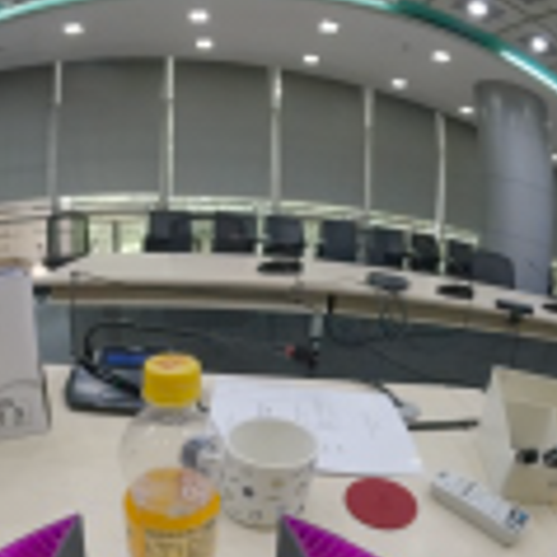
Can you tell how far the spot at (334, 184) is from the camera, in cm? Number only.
555.1

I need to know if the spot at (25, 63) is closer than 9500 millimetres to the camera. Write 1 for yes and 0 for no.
1

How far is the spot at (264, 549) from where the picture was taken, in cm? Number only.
31.6

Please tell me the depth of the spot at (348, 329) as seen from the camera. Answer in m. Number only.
2.022

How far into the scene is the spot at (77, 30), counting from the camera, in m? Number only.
3.320

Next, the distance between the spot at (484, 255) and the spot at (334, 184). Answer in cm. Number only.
268.2

